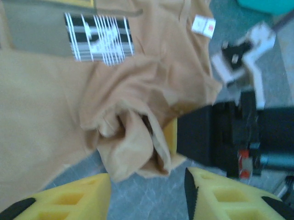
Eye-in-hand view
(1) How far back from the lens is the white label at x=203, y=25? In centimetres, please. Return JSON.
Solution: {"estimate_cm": 28.4}
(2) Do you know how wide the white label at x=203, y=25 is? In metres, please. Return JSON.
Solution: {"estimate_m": 0.036}
